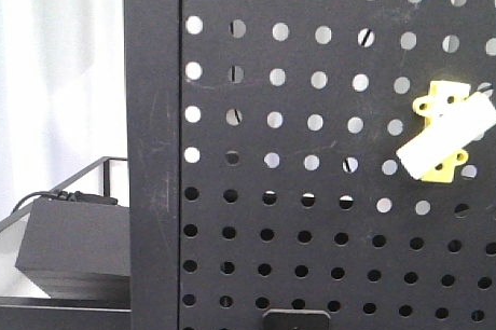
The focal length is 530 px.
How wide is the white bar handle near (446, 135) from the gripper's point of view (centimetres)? 1.4 cm
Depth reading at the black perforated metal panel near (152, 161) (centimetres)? 20.8 cm
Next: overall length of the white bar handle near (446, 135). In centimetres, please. 3.7 cm
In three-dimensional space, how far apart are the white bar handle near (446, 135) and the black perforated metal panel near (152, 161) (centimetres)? 11.1 cm
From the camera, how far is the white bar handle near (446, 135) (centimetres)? 19.3 cm
